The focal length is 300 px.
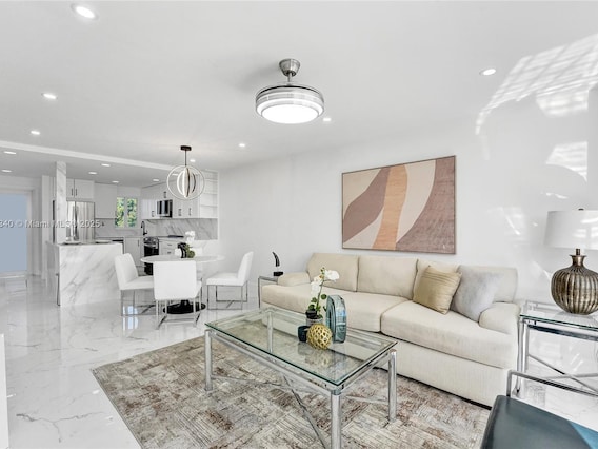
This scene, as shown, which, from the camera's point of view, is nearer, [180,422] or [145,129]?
[180,422]

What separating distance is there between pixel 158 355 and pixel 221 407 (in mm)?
1122

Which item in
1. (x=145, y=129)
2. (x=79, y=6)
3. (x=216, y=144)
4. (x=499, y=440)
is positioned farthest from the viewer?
(x=216, y=144)

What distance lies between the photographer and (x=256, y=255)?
549cm

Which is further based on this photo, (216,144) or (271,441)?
(216,144)

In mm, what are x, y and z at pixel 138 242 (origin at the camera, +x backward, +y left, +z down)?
(-8356, 4475, 512)

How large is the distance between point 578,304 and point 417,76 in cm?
202

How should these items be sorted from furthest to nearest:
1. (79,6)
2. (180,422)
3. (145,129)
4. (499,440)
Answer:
1. (145,129)
2. (180,422)
3. (79,6)
4. (499,440)

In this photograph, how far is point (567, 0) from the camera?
148cm

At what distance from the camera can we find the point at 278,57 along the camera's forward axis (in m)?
2.00

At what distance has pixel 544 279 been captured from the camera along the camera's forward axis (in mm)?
2655

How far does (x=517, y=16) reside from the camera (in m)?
1.59

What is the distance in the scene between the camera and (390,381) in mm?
1919

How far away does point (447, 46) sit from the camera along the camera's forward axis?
1873 mm

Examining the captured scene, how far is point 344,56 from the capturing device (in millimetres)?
1991

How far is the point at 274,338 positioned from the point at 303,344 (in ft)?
0.77

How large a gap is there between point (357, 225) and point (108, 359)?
120 inches

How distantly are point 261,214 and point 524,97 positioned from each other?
156 inches

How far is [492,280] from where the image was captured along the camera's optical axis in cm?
247

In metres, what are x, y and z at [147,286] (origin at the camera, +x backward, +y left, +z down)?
(-4.04, 2.03, 0.83)

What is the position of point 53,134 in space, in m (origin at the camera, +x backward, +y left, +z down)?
(-3.71, 3.03, -1.11)

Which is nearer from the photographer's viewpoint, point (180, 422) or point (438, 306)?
point (180, 422)

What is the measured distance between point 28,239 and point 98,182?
2003 mm
